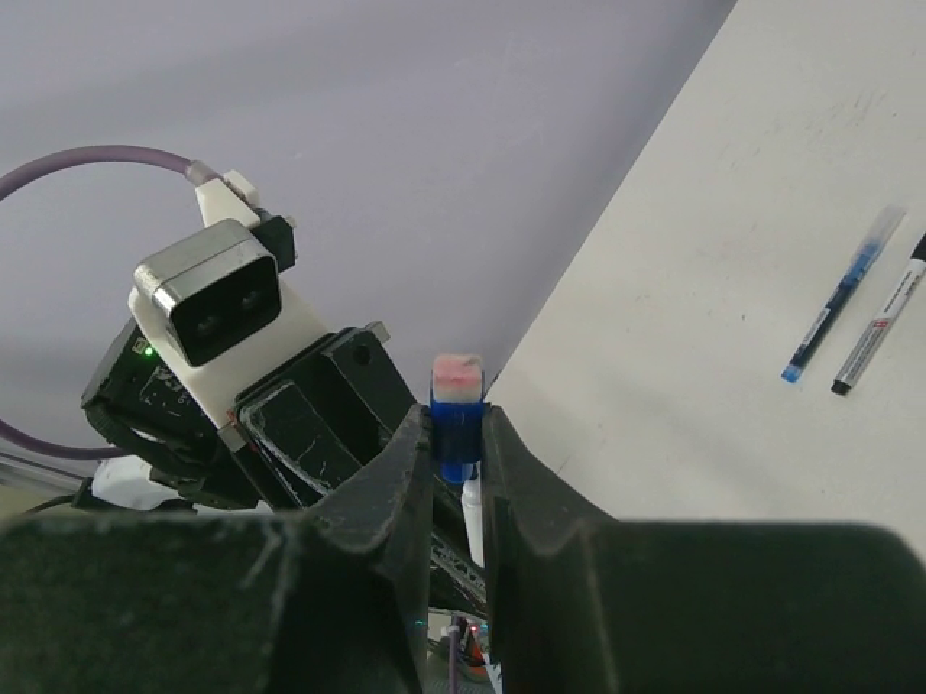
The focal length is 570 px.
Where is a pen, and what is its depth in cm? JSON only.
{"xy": [891, 216], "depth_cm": 39.9}
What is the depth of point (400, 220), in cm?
72.6
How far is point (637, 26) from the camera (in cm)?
72.9
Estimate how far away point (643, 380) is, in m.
0.530
